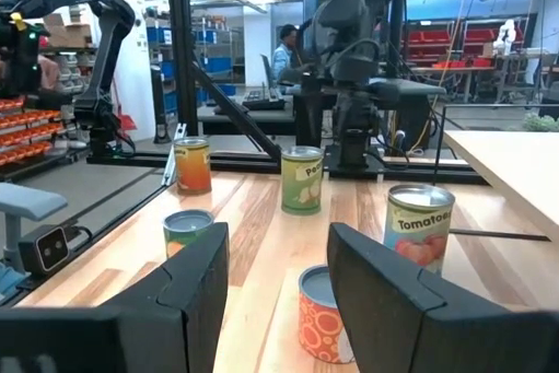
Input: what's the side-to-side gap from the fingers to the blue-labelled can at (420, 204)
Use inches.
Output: 6.7 in to the right
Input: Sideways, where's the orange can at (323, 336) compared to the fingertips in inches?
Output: 2.1 in to the right
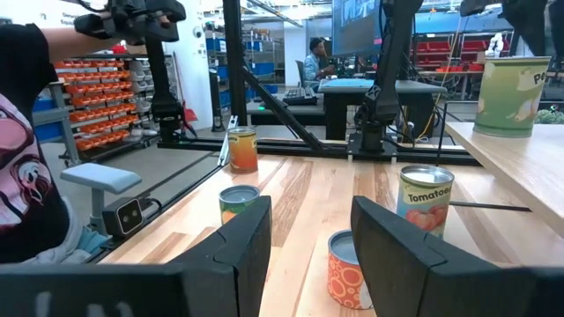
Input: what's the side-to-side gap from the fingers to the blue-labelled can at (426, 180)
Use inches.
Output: 6.7 in to the right
